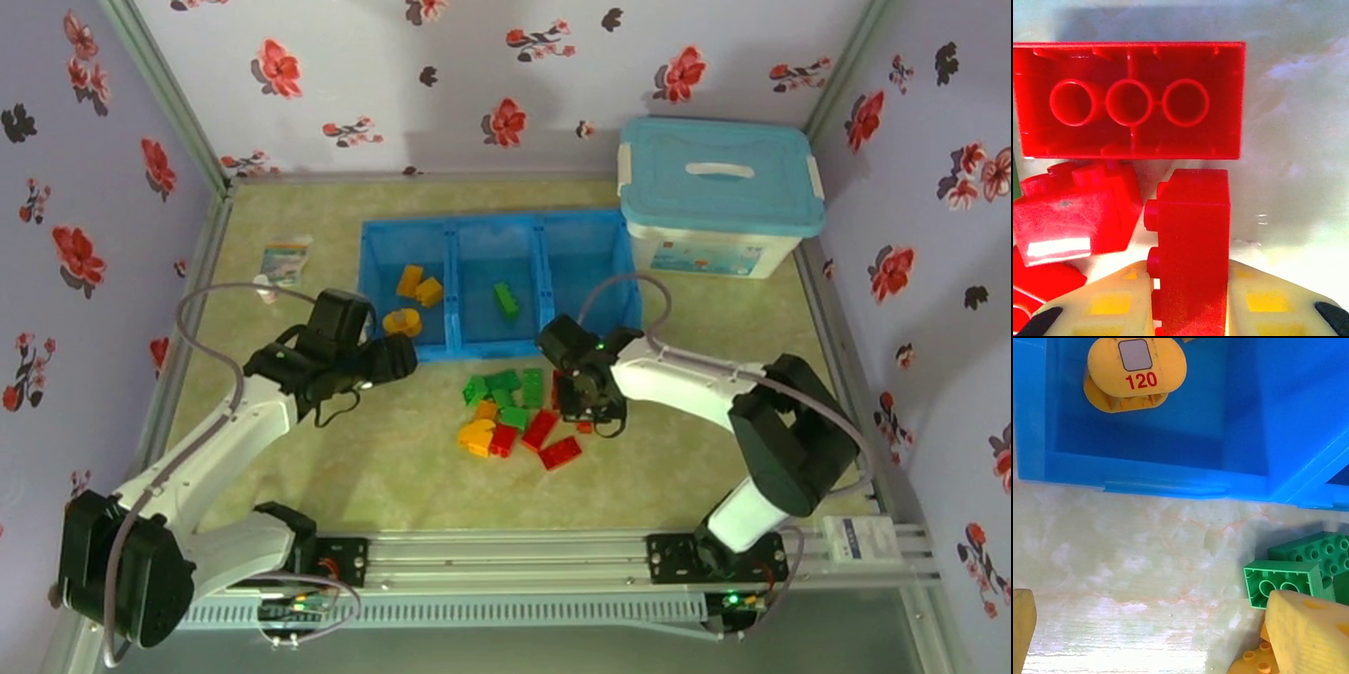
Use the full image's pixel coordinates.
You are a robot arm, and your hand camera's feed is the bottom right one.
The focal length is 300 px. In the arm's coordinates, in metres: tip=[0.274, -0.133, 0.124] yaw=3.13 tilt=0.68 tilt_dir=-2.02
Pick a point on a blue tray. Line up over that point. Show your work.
Blue tray: pixel (1132, 473)
Spot straight below the gripper: (1097, 552)
Offset right in the image ≈ 0.007 m
Offset up in the image ≈ 0.046 m
Image right, in the arm's axes = (cos(yaw), sin(yaw)) = (cos(3.13), sin(3.13)) = (-1.000, 0.012)
Image up, in the arm's axes = (-sin(yaw), cos(yaw)) = (-0.012, -1.000)
Move = offset right × image right + offset up × image up = 0.007 × (-1.000, 0.012) + 0.046 × (-0.012, -1.000) = (-0.008, -0.046) m
Goal = tip + move = (0.274, -0.133) + (-0.008, -0.046) = (0.266, -0.179) m
Length of the move = √((-0.008)² + (-0.046)²) = 0.047 m
Lined up before moving (within 0.02 m)? 0.047 ≥ 0.02, so no
